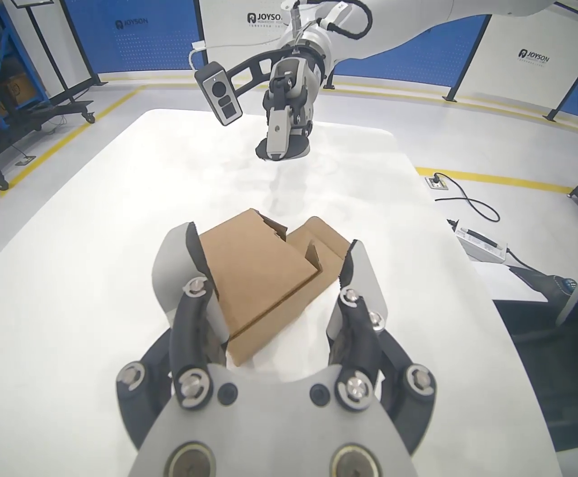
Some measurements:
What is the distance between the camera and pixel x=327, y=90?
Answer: 252.8 centimeters.
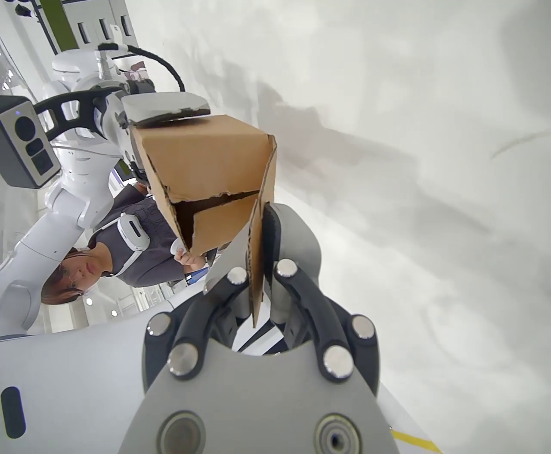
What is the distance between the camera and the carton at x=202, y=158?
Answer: 13.0 centimeters.
